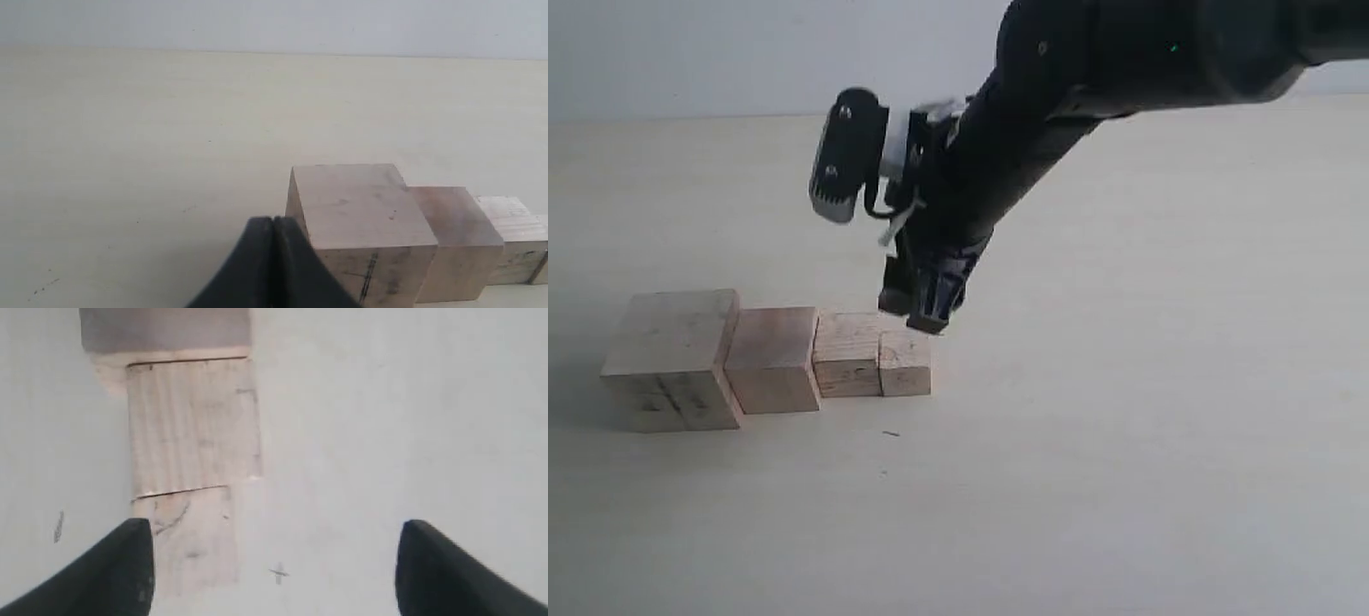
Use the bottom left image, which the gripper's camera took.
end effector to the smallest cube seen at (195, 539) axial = 4.2 centimetres.
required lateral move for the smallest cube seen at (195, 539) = Left.
